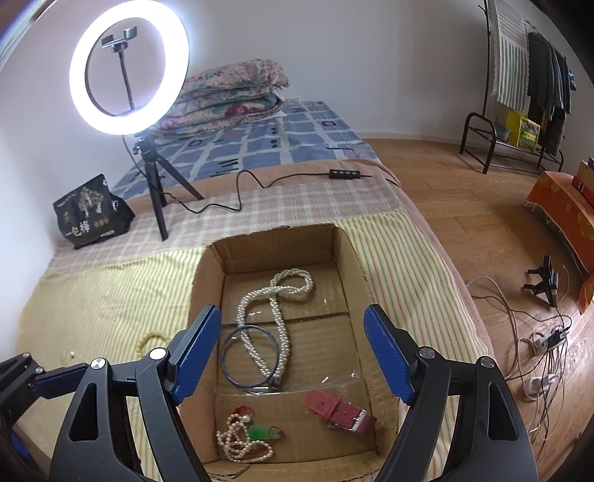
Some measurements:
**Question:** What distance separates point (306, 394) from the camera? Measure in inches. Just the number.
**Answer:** 7.4

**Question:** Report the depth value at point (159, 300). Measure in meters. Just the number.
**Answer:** 0.291

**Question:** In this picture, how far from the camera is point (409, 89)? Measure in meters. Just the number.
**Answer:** 1.199

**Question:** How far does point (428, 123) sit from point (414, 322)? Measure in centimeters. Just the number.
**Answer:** 181.4

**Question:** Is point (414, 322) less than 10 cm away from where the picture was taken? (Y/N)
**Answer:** N

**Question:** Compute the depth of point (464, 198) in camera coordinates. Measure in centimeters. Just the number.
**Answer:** 91.8

